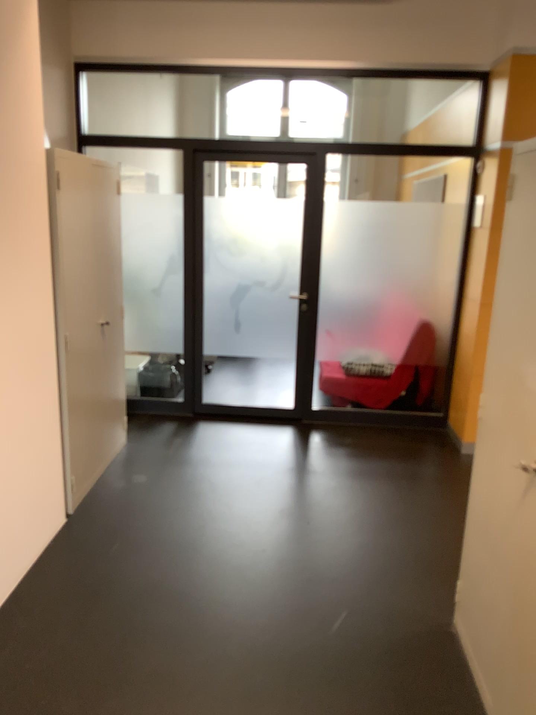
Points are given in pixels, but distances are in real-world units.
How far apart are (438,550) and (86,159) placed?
9.02 ft

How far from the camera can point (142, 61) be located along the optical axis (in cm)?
423

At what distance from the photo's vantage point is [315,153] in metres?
4.27

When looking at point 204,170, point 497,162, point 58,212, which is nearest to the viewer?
point 58,212

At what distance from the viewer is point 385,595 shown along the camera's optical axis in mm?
2586

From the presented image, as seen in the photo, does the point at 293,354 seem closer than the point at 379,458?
No

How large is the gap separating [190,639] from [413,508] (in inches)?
61.7

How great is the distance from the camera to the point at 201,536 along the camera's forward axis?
2998mm

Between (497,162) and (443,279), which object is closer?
(497,162)

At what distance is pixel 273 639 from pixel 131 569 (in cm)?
78

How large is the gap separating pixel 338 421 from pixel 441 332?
1062 millimetres

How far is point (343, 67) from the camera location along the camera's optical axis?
4.22 meters

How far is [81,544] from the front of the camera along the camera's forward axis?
2883 mm

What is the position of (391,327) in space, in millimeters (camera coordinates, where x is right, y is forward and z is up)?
(964, 4543, 178)

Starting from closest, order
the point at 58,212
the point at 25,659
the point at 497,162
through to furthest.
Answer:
the point at 25,659 → the point at 58,212 → the point at 497,162

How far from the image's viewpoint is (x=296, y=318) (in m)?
4.54

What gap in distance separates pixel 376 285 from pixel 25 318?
2.71m

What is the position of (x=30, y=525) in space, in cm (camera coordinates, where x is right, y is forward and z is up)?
(-108, 266, -80)

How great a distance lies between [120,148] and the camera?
14.1 ft

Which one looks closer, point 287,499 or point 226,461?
point 287,499

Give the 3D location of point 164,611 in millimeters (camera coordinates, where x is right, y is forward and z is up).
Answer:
(-426, 2436, -1092)

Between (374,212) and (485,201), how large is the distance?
81 cm

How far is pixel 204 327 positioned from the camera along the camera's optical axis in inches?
183
